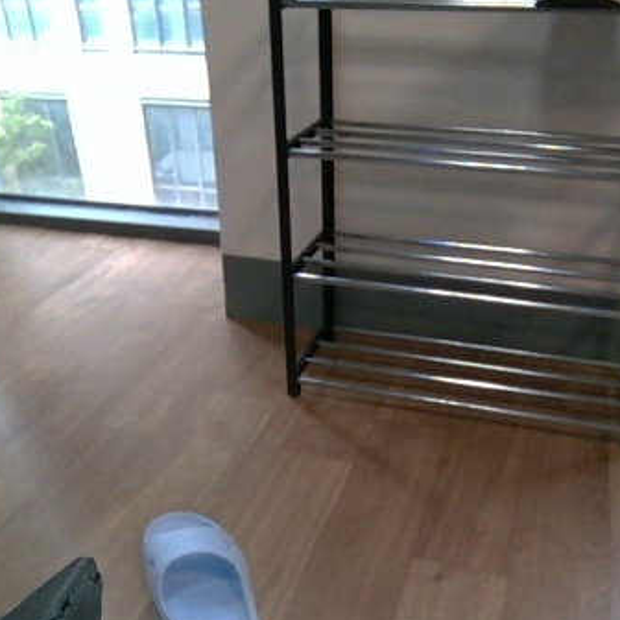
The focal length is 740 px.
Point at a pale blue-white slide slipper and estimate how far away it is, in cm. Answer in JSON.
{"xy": [200, 580], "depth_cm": 79.0}
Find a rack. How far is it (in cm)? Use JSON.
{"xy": [569, 392], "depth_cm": 114.5}
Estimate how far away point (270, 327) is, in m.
1.317
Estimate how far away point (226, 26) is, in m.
1.106
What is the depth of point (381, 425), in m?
1.051
